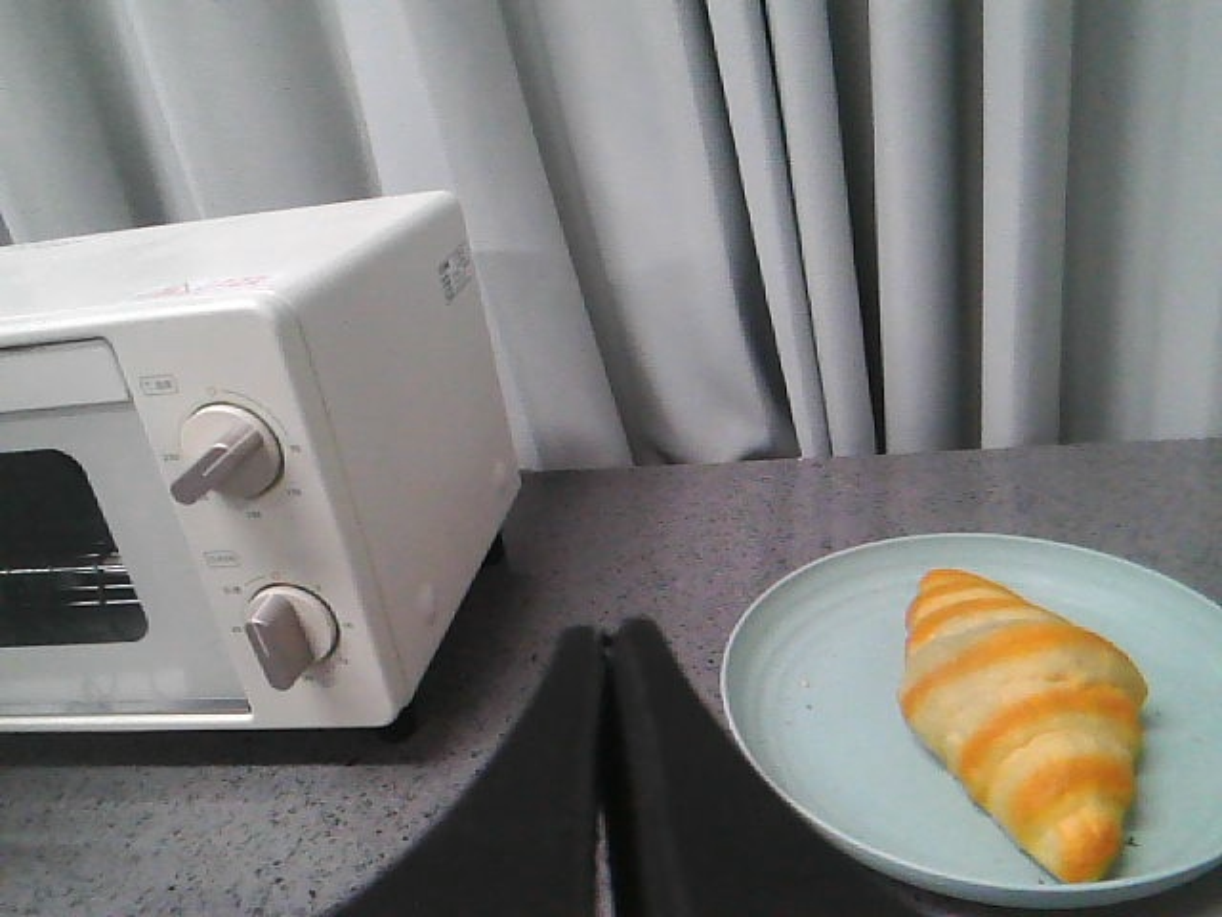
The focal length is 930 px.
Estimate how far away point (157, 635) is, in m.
0.39
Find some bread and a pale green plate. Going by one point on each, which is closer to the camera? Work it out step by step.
Bread: at (1026, 711), depth ≈ 31.8 cm
Pale green plate: at (821, 707), depth ≈ 39.2 cm
Comparison: 31.8 < 39.2
Closer to the camera: bread
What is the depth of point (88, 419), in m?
0.35
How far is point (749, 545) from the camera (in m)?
0.53
